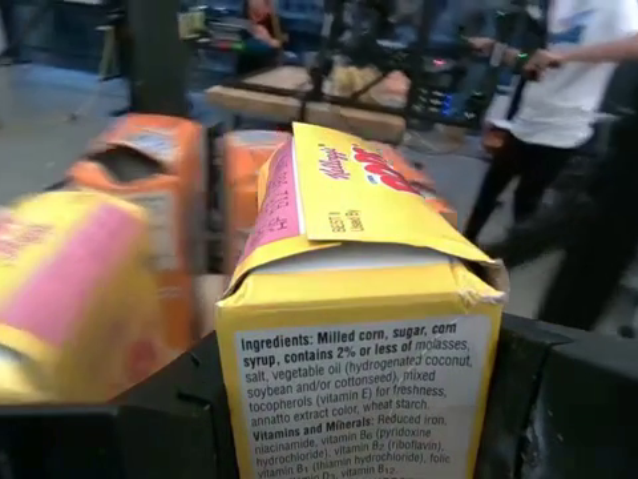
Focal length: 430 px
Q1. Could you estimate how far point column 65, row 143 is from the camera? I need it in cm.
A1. about 303.8 centimeters

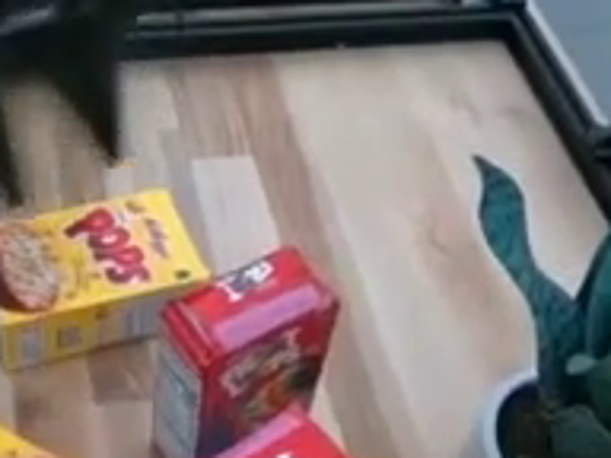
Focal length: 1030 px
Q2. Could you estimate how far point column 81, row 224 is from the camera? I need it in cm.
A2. about 58.2 centimeters

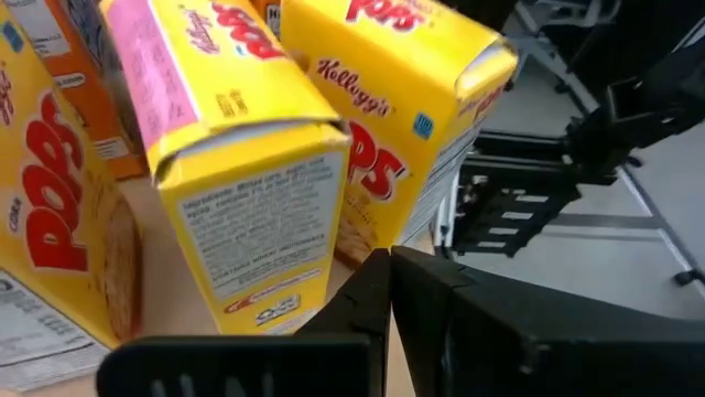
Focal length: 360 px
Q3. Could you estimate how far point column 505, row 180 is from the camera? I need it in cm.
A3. about 47.7 centimeters

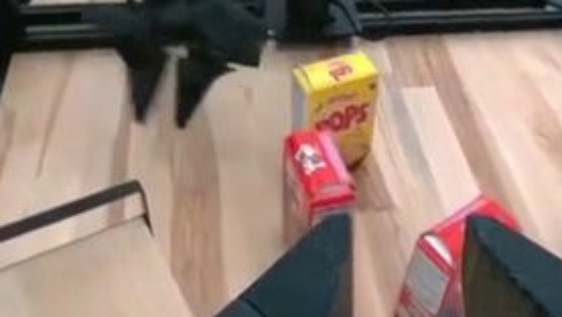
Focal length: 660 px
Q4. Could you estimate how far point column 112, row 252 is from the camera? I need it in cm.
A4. about 42.8 centimeters

